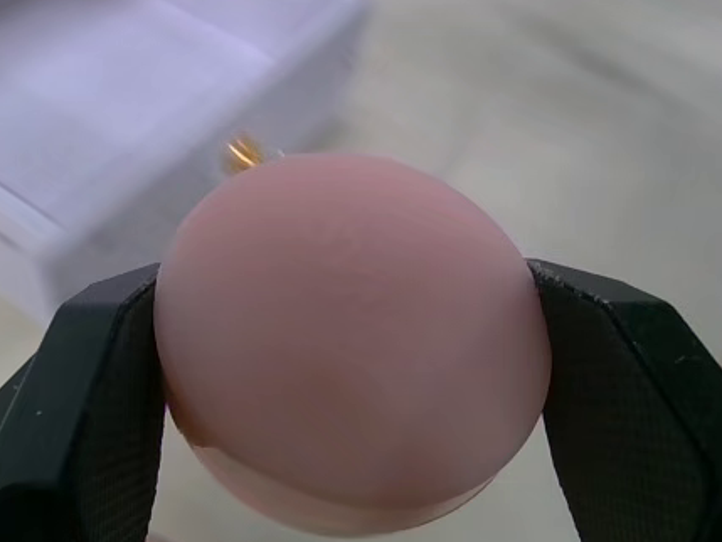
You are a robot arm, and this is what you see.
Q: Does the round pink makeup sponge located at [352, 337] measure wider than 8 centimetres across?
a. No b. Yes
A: a. No
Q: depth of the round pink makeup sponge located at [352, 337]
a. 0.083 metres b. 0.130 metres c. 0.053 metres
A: a. 0.083 metres
